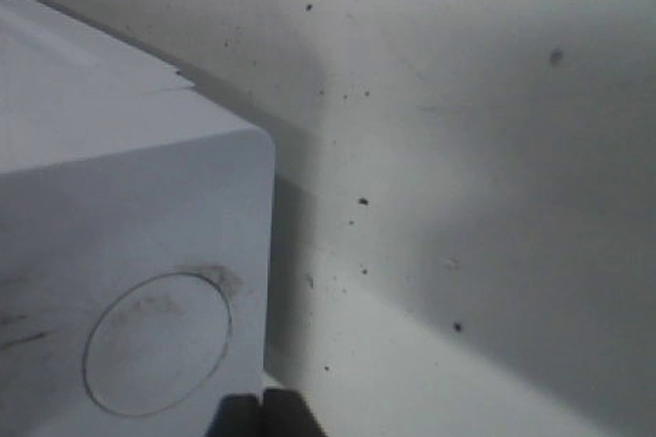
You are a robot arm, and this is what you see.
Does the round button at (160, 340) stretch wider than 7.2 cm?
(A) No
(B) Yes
A
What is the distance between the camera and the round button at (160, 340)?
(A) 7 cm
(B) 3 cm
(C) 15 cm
C
